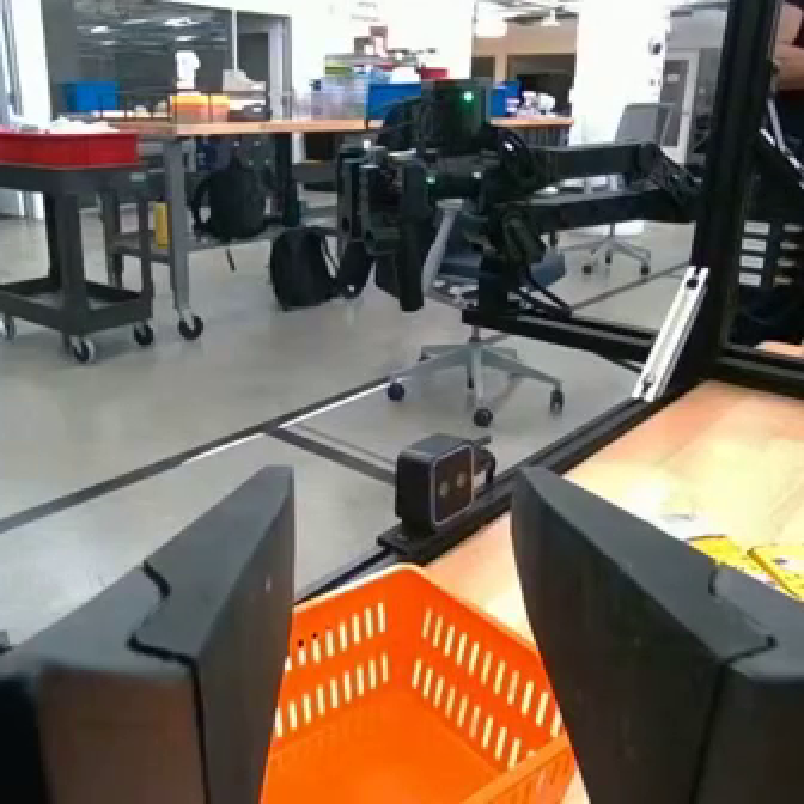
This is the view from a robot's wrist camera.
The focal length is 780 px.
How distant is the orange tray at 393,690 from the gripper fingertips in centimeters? 25.6 cm
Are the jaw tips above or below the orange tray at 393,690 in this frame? above
